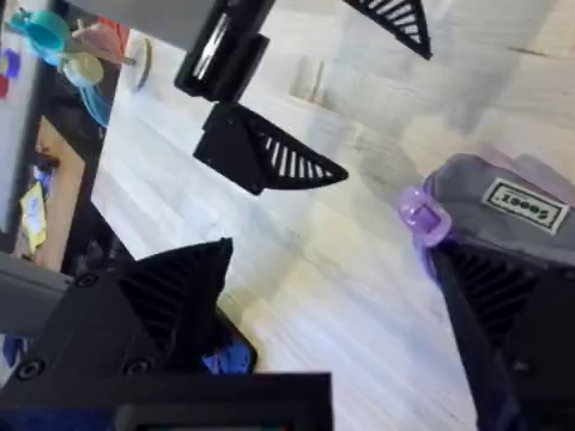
[INFO] distance to pixel [401, 399] minus distance to the white label seen at [527, 206]: 4.5 inches.
[INFO] distance to pixel [419, 354] minus distance to pixel [153, 267]: 7.9 inches.
[INFO] distance to pixel [277, 61] minus distance to pixel [123, 339]: 16.1 inches.
[INFO] distance to pixel [273, 19] minus distance to pixel [557, 138]: 10.0 inches.
[INFO] the white label seen at [527, 206] distance from pixel [277, 61]: 14.4 inches.
